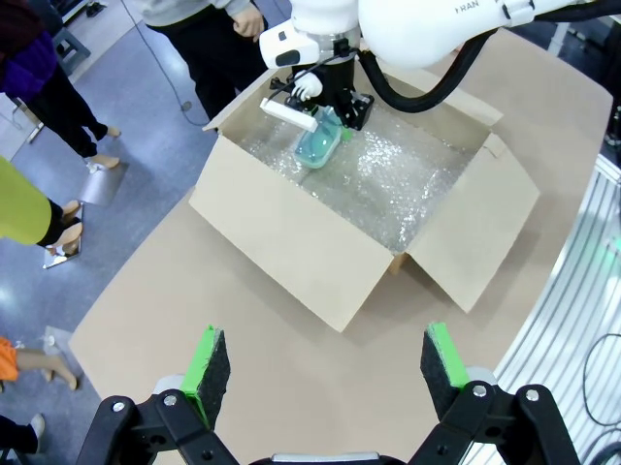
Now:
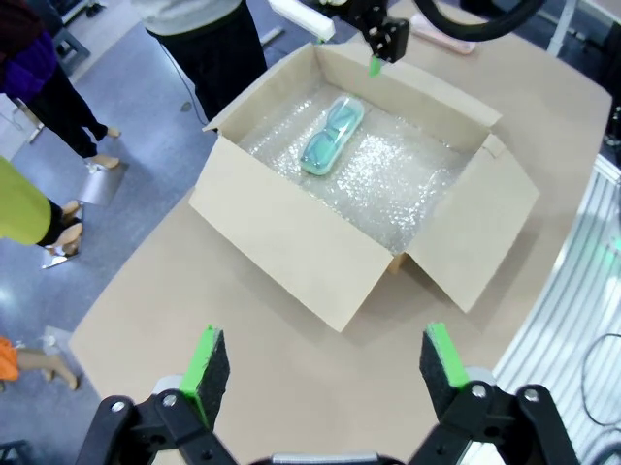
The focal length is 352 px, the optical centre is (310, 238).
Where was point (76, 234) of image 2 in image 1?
[76, 234]
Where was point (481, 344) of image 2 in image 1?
[482, 344]
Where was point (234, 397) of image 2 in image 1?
[234, 397]
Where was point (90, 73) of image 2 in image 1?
[90, 72]
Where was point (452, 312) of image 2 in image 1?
[453, 312]
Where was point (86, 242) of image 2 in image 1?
[87, 242]
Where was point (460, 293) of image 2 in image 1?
[461, 292]
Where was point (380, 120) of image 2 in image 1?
[380, 119]
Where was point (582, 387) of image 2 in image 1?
[583, 388]
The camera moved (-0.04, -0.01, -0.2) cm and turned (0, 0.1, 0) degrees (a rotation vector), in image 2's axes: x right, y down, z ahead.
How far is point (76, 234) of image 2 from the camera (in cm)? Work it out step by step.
In image 1: (76, 234)
Lens distortion: too large to triangulate
Estimated depth ≈ 170.3 cm
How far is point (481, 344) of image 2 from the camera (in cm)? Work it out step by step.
In image 1: (482, 344)
Lens distortion: too large to triangulate
Estimated depth ≈ 45.8 cm
